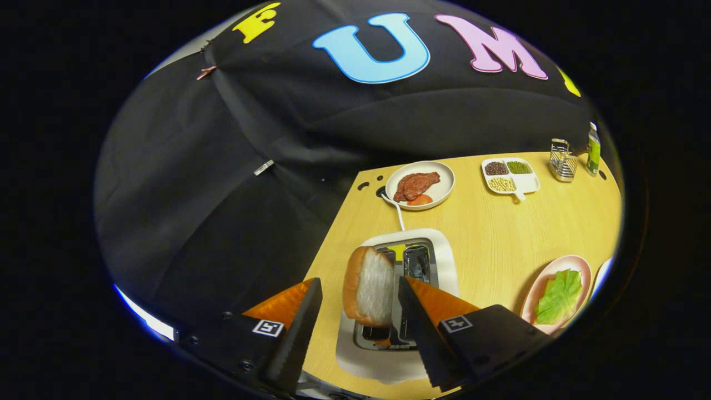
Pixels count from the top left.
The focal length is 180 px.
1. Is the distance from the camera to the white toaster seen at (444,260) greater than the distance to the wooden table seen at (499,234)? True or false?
false
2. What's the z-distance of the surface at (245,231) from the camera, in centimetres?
about 62.0 centimetres
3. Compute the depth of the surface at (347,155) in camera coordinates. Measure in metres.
about 0.709 metres
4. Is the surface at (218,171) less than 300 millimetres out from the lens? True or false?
false
